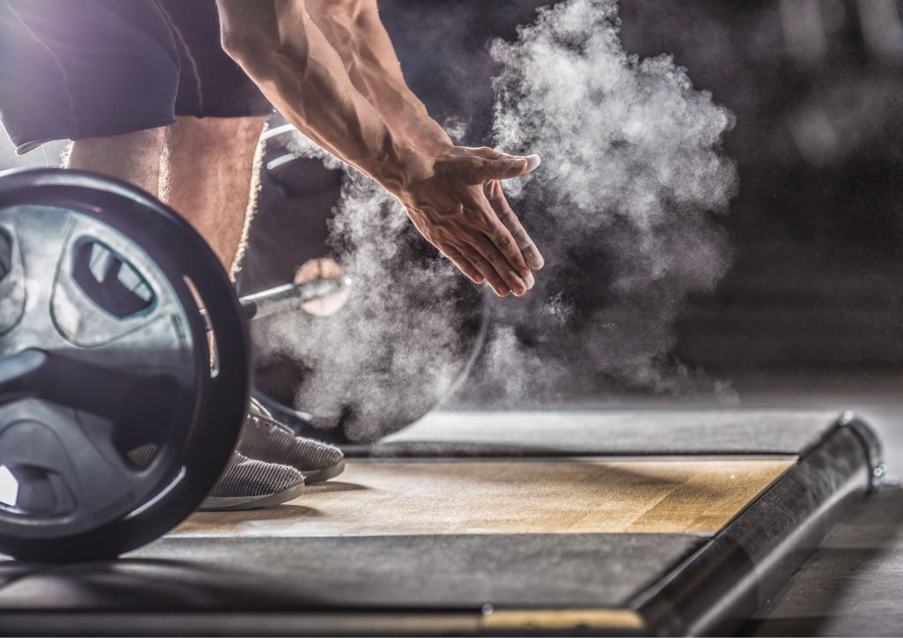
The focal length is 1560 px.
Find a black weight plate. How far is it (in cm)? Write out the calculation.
Location: (373, 327)
Edges: (272, 151), (416, 419)
Span in pixels = √((416 - 272)² + (419 - 151)²) = 304 px
True span ≈ 46.1 cm
Distance from the camera = focal length · true span / span in pixels = 1560 · 46.1 / 304 = 236.6 cm
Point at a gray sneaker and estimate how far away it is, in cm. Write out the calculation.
Location: (253, 485)
Edges: (204, 499), (303, 478)
Span in pixels = √((303 - 204)² + (499 - 478)²) = 101 px
True span ≈ 11.3 cm
Distance from the camera = focal length · true span / span in pixels = 1560 · 11.3 / 101 = 174.5 cm
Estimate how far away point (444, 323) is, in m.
2.361
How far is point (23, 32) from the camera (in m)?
1.721
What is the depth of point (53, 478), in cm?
147.3
